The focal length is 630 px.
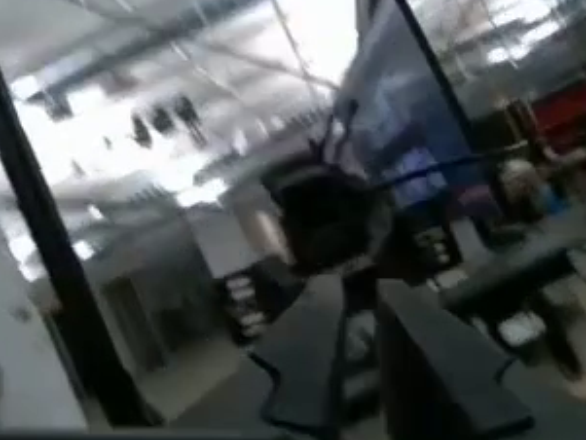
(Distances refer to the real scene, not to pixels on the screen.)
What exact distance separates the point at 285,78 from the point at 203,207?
1244 millimetres

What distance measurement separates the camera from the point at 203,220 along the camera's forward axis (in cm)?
499.6

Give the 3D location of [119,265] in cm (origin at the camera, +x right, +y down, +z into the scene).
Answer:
(-130.9, 34.2, 479.7)

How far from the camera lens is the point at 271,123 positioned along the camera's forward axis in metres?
5.11

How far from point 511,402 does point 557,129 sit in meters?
5.58

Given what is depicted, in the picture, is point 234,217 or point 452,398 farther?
point 234,217

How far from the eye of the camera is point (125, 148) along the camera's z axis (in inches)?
192.42

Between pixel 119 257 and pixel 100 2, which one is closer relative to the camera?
pixel 100 2

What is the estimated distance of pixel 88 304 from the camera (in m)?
0.82

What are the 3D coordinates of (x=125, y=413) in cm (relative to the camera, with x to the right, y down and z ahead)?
(-21.3, 24.6, 81.2)

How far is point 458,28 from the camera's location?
526.5cm

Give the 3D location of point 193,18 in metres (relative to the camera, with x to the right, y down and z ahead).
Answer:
(-0.661, -1.346, 4.153)

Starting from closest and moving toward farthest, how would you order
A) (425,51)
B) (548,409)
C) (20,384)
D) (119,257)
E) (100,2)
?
(548,409) → (425,51) → (100,2) → (20,384) → (119,257)

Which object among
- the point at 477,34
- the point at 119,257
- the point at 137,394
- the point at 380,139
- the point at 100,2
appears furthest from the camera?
the point at 477,34

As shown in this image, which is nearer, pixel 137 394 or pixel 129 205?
pixel 137 394

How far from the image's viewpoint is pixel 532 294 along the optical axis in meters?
1.21

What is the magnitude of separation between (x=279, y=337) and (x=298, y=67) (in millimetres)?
5176

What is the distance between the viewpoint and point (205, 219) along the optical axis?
5000 millimetres

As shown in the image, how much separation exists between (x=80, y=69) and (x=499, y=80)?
333.3 cm

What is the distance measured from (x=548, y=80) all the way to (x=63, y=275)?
5.13m

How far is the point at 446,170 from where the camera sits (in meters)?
1.19

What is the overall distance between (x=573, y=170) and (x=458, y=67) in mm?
1275

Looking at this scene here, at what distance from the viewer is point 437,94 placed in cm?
108.3
